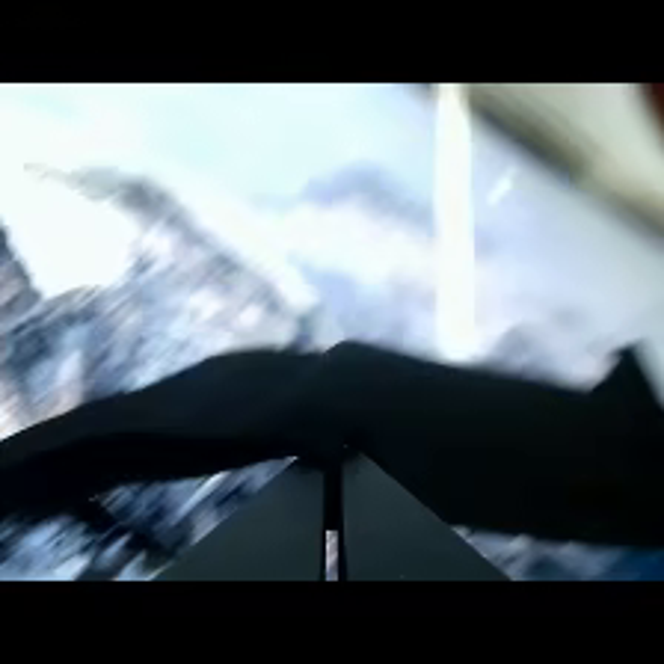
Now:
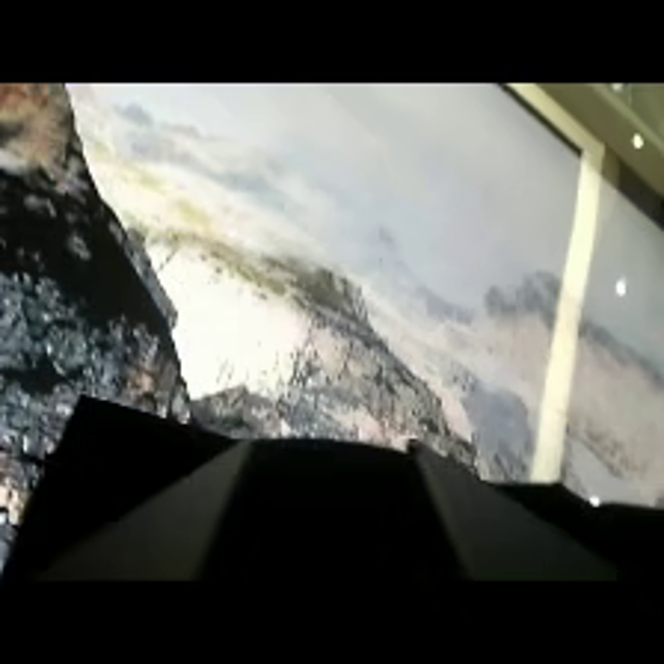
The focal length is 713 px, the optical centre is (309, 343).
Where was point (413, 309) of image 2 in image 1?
[241, 201]
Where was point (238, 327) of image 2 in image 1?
[73, 231]
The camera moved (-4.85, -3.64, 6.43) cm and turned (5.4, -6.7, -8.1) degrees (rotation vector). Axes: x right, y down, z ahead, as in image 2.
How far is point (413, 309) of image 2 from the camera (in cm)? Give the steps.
Match in image 1: (241, 201)
Lens distortion: small
With the camera's turn undone = (241, 201) rotated by (-5.4, 6.7, 8.1) degrees = (340, 268)
Shift in x = 340 - 413 = -73 px
Pixels from centre = 340 - 309 = 31 px
Depth = (focal length × move right - pixels from centre × move ahead) / shift = (713 × (-4.85) - 31 × 6.43) / (-73) = (-3458.05 - 199.33) / (-73) = -3657.38 / (-73) = 50.1 cm
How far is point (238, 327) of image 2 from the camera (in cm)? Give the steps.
Match in image 1: (73, 231)
Lens distortion: small
With the camera's turn undone = (73, 231) rotated by (-5.4, 6.7, 8.1) degrees = (177, 276)
Shift in x = 177 - 238 = -61 px
Pixels from centre = 177 - 309 = -132 px
Depth = (focal length × move right - pixels from centre × move ahead) / shift = (713 × (-4.85) - (-132) × 6.43) / (-61) = (-3458.05 - (-848.76)) / (-61) = -2609.29 / (-61) = 42.8 cm
